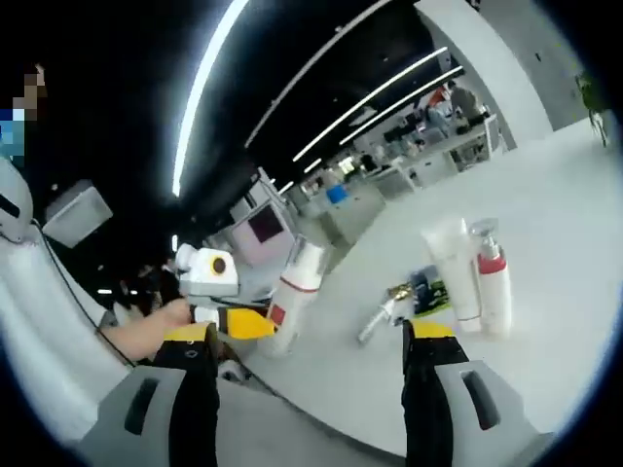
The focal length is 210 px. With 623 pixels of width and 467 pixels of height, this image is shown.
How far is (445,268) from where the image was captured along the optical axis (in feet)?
0.683

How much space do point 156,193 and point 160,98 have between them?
1804 mm

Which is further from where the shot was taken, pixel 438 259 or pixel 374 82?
pixel 374 82

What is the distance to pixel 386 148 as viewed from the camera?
4.439 metres

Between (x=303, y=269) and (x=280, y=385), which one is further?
(x=280, y=385)

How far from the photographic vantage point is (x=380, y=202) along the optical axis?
2558 millimetres

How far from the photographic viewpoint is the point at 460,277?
19.7cm

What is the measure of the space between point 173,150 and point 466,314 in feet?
10.795

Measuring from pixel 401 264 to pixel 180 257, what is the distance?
1.759ft

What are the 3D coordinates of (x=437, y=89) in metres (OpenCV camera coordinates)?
(2.837, -3.191, 3.011)

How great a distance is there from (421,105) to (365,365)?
509.6cm

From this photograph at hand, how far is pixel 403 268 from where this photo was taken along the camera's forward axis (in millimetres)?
519

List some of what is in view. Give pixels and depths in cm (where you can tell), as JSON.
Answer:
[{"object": "small gold-capped tube", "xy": [377, 319], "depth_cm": 36.8}, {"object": "red-banded bottle", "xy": [493, 276]}, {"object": "white tube", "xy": [451, 267], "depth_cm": 20.3}]

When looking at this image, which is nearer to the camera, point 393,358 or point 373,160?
point 393,358

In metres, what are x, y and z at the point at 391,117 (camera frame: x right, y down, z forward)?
(2.013, -2.825, 4.117)

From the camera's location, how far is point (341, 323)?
470 mm

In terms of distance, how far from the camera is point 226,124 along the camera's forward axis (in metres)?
0.578

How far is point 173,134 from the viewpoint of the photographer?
208.6 centimetres
